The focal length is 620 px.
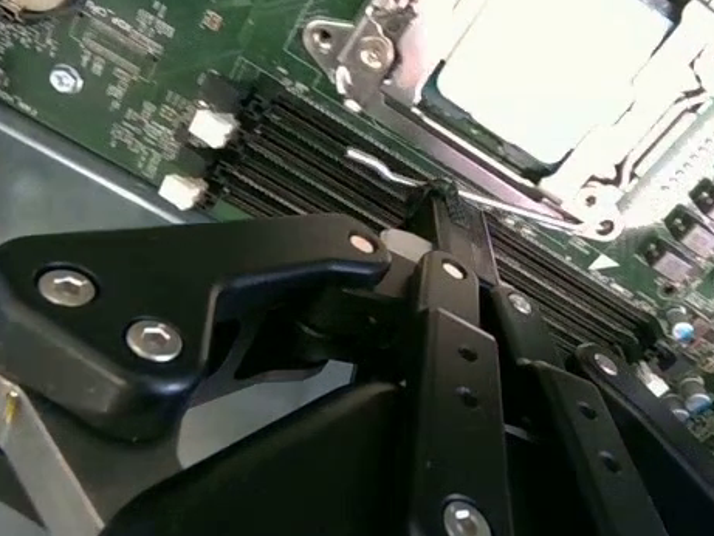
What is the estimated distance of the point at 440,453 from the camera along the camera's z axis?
72 mm

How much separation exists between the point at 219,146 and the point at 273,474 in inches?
4.10

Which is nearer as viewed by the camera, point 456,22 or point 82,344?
point 82,344

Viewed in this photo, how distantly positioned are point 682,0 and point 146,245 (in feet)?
0.43

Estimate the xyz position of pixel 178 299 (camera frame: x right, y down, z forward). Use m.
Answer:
(-0.024, 0.004, 0.084)

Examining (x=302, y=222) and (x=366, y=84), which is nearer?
(x=302, y=222)

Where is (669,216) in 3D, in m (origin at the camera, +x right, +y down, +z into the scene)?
(0.091, -0.015, 0.171)

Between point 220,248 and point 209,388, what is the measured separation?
2.2cm

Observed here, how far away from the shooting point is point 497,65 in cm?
14.7

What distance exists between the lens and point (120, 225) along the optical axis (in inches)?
6.67

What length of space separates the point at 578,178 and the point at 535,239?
2.5 centimetres

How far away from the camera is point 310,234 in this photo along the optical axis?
0.366ft

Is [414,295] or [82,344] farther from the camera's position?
[414,295]

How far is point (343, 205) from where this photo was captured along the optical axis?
17.8 cm

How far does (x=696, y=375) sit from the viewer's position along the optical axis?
0.660 feet

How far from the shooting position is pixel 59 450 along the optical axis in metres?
0.07

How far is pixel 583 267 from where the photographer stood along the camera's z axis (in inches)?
7.20

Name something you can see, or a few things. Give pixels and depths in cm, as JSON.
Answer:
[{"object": "cpu", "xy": [558, 31], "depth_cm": 14.1}]
